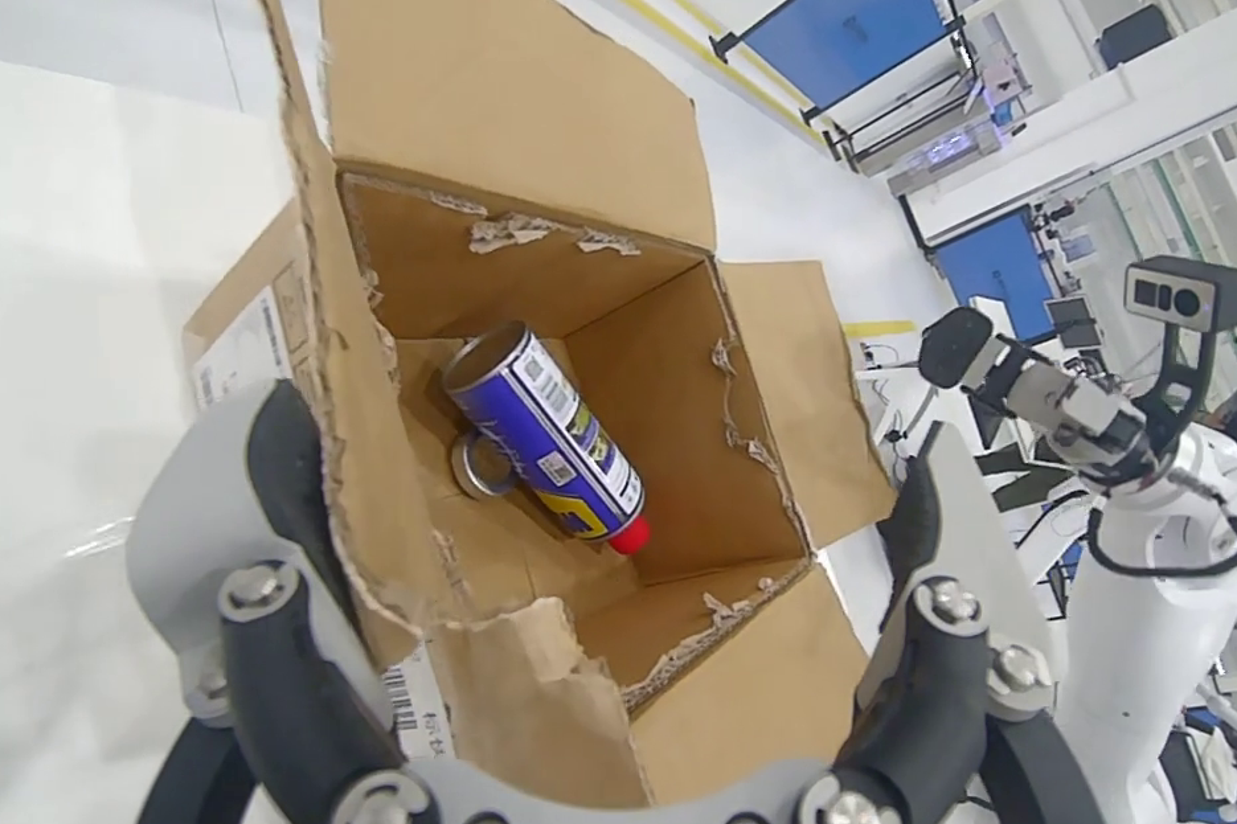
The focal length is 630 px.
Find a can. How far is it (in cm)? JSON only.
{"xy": [507, 382], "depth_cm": 38.3}
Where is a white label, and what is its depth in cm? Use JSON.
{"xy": [249, 353], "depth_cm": 27.2}
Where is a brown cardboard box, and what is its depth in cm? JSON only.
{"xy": [513, 164], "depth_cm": 30.4}
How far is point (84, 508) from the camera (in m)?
0.268
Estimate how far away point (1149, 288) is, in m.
0.394
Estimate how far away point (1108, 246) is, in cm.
649.4
